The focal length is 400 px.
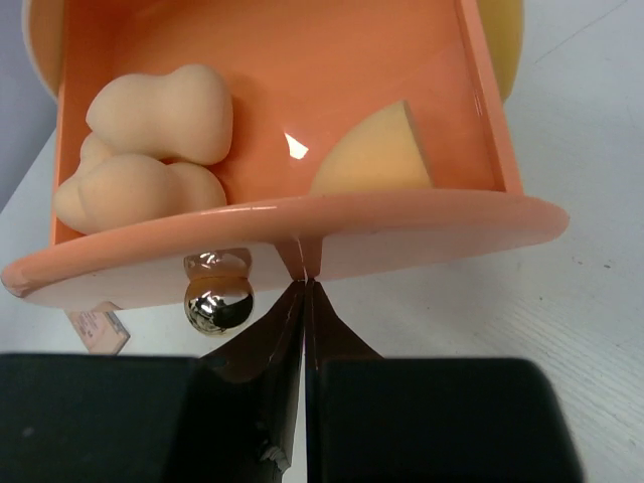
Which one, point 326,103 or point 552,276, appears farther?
point 552,276

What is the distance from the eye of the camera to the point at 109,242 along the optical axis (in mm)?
91

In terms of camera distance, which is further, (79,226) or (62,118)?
(62,118)

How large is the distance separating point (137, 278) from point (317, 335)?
5.9cm

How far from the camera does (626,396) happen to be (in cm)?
23.6

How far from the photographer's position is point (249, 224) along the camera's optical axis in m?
0.085

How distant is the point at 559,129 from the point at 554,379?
178 mm

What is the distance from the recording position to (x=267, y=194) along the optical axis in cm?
16.3

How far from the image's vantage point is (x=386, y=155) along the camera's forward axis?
10.5 cm

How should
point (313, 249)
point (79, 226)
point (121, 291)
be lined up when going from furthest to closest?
point (79, 226) → point (121, 291) → point (313, 249)

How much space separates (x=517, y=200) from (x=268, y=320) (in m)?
0.071

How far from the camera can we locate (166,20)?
19.7 cm

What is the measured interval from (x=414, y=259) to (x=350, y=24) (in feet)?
0.339

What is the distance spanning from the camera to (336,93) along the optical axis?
160 mm

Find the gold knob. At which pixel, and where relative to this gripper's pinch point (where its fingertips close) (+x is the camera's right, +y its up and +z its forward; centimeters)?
(217, 305), offset (-2.6, -0.2, -2.6)

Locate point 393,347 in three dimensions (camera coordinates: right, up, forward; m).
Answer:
(0.054, -0.076, 0.300)

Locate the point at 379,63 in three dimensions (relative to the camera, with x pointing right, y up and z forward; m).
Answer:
(0.023, 0.072, 0.154)

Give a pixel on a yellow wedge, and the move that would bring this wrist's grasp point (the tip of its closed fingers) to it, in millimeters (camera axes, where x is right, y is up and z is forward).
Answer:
[371,157], offset (20, 41, -42)

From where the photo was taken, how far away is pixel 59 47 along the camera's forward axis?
180 mm
